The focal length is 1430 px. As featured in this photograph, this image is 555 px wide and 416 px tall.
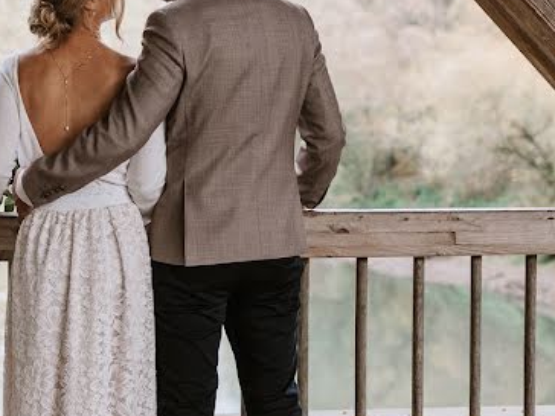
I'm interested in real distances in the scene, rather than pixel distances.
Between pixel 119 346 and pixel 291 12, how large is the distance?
0.79 meters

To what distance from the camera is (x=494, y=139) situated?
19.0 m

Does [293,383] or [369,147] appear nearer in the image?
[293,383]

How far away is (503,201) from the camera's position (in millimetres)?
18717

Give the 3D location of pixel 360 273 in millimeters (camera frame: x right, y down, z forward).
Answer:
(191, 151, 3301)

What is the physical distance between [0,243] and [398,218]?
0.91 m

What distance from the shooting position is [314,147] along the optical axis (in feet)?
10.4

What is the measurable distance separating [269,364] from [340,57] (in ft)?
54.9

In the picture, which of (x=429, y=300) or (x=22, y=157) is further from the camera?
(x=429, y=300)

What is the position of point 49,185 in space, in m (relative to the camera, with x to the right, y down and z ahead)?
(-0.47, -0.05, 2.94)

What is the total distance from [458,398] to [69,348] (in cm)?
1254

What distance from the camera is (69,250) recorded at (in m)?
2.98

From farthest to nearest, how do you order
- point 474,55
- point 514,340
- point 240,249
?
point 474,55 > point 514,340 > point 240,249

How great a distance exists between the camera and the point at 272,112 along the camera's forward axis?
299 cm

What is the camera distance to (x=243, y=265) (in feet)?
9.88

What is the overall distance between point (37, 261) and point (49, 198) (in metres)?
0.13

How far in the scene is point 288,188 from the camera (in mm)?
3053

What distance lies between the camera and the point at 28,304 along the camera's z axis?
2992 millimetres

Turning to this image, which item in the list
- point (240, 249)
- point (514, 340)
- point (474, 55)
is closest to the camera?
point (240, 249)

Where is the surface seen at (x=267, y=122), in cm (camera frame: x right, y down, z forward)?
(-2, -18, 299)

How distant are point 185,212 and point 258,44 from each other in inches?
14.9

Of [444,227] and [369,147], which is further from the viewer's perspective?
[369,147]

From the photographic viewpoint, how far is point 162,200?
3.04 meters
